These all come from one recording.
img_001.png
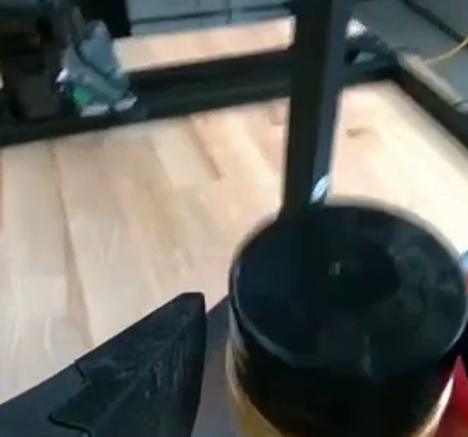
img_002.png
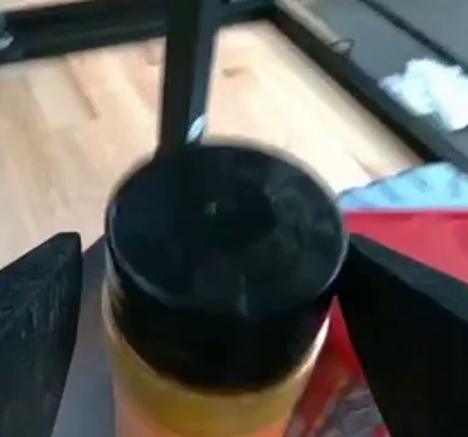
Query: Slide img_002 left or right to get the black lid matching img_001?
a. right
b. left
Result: a
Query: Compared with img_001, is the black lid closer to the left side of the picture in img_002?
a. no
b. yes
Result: b
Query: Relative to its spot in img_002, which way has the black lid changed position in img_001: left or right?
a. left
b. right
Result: b
